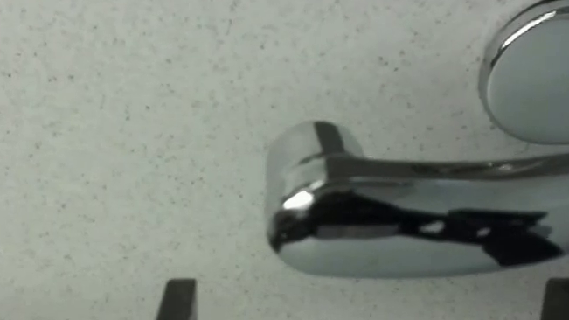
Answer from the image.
Query: What is the depth value of the point at column 252, row 155?
(A) 581 millimetres (B) 286 millimetres
Result: B
Query: What is the depth value of the point at column 318, row 305?
(A) 332 millimetres (B) 967 millimetres (C) 567 millimetres (D) 1651 millimetres
Result: A
Query: What is the depth value of the point at column 179, row 267?
(A) 321 millimetres (B) 191 millimetres (C) 538 millimetres (D) 903 millimetres
Result: A
Query: What is the depth value of the point at column 459, row 155?
(A) 540 millimetres (B) 1938 millimetres (C) 1023 millimetres (D) 285 millimetres
Result: D
Query: What is the depth value of the point at column 489, row 31?
(A) 74 millimetres (B) 256 millimetres (C) 40 millimetres (D) 138 millimetres
Result: B
Query: What is the depth value of the point at column 31, row 75?
(A) 114 millimetres (B) 174 millimetres (C) 266 millimetres (D) 406 millimetres
Result: C
Query: How far is the point at column 425, row 152 from where the picture was taken?
(A) 285 millimetres (B) 1058 millimetres (C) 2040 millimetres (D) 549 millimetres
Result: A
